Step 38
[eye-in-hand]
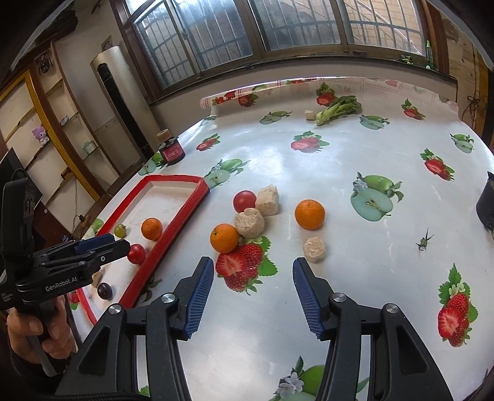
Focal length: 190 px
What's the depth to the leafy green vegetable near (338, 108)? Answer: 379mm.
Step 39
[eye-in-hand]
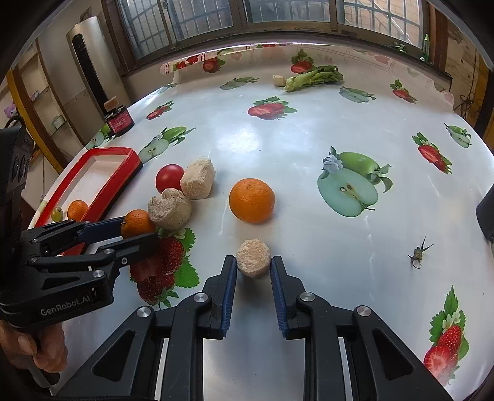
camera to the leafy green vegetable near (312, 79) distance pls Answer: 303mm.
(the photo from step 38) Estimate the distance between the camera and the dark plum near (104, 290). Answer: 213mm.
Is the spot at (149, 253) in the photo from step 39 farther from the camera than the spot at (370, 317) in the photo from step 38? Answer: Yes.
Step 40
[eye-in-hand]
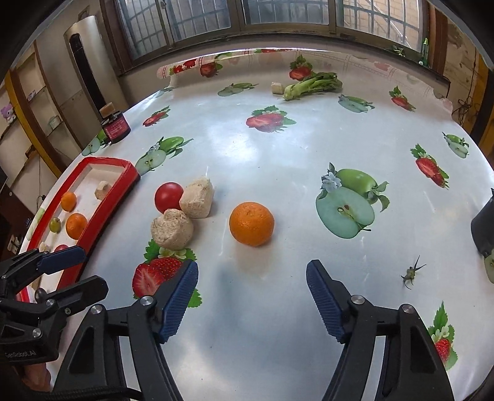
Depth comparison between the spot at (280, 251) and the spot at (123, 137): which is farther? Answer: The spot at (123, 137).
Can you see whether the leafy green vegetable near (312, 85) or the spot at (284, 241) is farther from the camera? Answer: The leafy green vegetable near (312, 85).
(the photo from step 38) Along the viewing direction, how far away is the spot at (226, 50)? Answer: 1195mm.
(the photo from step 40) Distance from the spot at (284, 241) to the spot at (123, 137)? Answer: 408mm.
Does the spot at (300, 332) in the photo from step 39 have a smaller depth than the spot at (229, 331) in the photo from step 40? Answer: Yes.
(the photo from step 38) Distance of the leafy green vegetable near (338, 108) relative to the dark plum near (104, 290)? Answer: 605mm.
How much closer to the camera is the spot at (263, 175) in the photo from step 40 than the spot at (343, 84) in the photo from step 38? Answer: 211mm.
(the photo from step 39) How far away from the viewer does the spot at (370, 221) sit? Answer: 138mm.
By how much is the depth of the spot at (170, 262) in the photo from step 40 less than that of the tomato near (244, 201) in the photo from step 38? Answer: 91mm.
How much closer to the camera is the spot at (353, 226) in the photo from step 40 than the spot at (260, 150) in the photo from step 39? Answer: 52mm.
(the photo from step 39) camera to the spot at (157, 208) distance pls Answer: 144mm.
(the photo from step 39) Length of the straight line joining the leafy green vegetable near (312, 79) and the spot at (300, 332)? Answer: 410mm.
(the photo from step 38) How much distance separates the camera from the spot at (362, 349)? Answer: 115mm.
